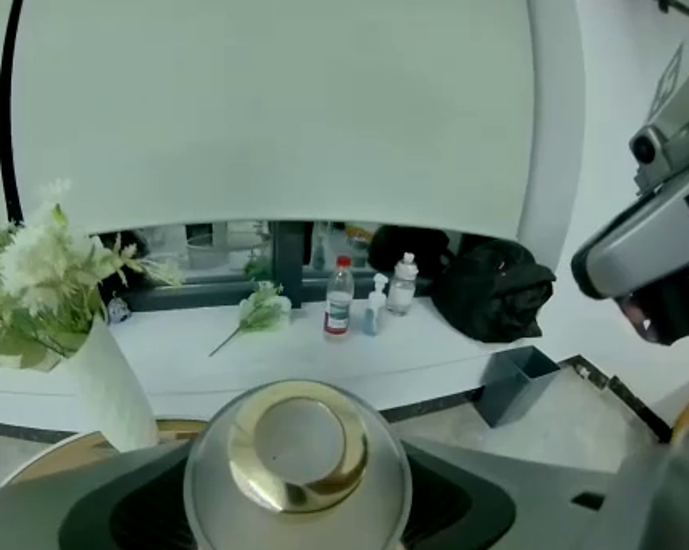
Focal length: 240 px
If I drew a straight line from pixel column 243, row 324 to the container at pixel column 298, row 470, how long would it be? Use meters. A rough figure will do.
0.62 meters
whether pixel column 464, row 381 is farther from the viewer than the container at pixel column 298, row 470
Yep
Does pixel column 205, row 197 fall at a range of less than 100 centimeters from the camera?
Yep
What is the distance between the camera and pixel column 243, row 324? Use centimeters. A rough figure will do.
62 centimeters
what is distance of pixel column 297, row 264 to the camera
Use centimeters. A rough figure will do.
75 centimeters
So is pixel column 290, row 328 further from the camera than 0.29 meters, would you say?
Yep
